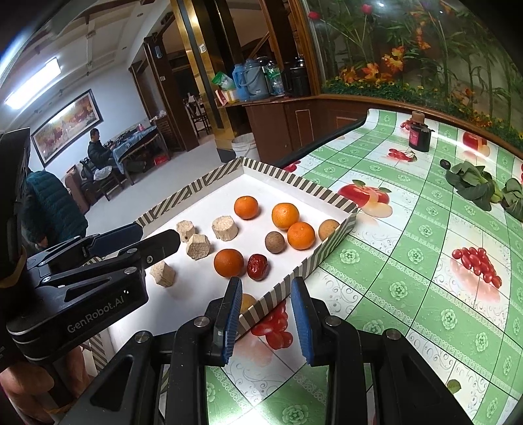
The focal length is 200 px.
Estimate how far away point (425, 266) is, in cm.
16.8
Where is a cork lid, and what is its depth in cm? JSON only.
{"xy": [418, 116], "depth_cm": 29.8}
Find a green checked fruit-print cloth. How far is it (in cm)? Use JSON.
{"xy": [409, 262], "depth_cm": 18.0}
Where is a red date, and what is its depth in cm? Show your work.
Position in the image: (257, 267)
Endpoints: (254, 280), (261, 254)
Size in the image = √((261 - 254)² + (280 - 254)²) = 27 px
Physical size ≈ 2.8 cm
Depth = focal length · physical size / size in the image = 200 · 2.8 / 27 = 20.7 cm
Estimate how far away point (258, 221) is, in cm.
26.9
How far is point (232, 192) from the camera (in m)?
0.327
